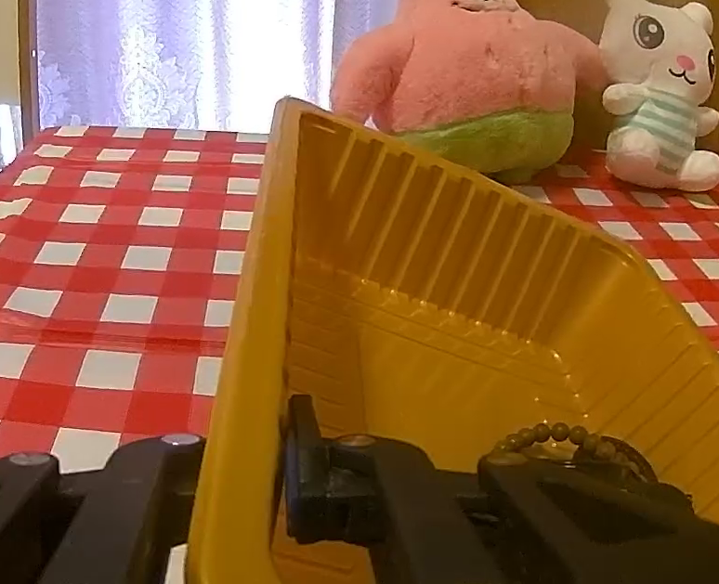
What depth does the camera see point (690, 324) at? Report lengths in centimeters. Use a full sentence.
Point (690, 324) sits 27.8 cm from the camera.

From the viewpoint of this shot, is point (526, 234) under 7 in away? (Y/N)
N.

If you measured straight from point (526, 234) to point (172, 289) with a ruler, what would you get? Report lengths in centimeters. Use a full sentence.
The vector from point (526, 234) to point (172, 289) has a length of 19.3 cm.

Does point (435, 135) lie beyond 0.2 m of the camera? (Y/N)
Y.

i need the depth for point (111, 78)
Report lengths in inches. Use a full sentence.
The distance between the lens and point (111, 78) is 53.9 in.

